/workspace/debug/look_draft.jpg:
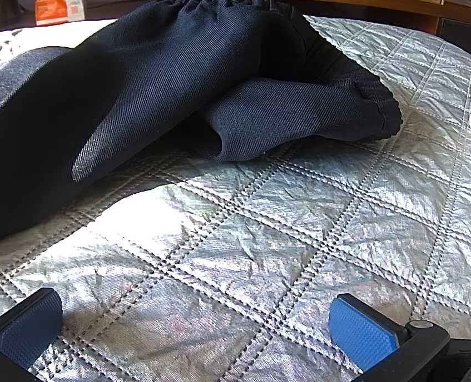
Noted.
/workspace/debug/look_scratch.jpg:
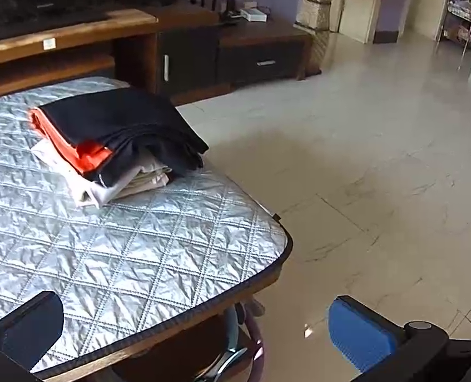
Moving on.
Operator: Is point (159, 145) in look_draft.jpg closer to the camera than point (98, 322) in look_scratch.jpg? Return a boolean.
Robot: True
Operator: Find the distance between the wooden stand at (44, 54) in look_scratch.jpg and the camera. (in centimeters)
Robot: 130.8
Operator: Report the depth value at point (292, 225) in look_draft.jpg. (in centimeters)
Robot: 17.5
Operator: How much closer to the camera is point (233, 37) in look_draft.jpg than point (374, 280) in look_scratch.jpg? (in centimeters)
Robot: 83.9
